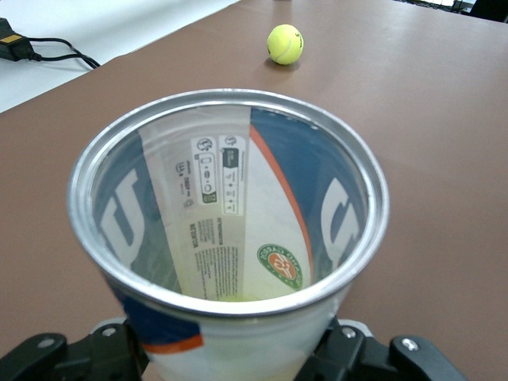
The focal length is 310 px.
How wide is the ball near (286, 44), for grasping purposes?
About 6.7 centimetres, judging by the image.
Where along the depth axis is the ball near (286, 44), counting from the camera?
54.6 centimetres.
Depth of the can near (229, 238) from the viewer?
That's 18.5 centimetres.
